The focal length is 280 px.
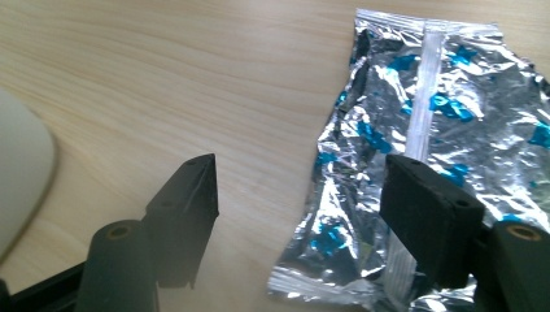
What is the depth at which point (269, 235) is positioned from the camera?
5.08 inches

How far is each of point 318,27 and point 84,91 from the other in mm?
169

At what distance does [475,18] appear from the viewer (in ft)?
0.565

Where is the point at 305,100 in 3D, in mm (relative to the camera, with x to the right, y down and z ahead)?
(18, -31, 163)

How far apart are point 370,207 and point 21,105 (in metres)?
0.194

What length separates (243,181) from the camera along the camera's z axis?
0.473ft

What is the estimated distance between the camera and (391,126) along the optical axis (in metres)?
0.141

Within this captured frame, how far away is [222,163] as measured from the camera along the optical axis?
151 millimetres

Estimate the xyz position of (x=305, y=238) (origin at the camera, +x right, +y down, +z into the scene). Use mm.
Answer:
(14, 36, 124)

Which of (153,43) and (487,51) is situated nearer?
(487,51)

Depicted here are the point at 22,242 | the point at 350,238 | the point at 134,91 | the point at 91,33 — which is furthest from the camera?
the point at 91,33

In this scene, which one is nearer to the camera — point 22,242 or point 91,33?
point 22,242

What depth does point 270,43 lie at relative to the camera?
0.190 meters

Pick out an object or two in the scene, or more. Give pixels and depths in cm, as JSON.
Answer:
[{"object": "crinkled foil wrapper", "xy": [428, 150], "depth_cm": 13.3}]

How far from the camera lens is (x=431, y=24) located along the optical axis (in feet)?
0.539

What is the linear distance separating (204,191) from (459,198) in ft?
0.229

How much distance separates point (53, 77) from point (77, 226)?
0.430 ft

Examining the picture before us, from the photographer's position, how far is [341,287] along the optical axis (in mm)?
114
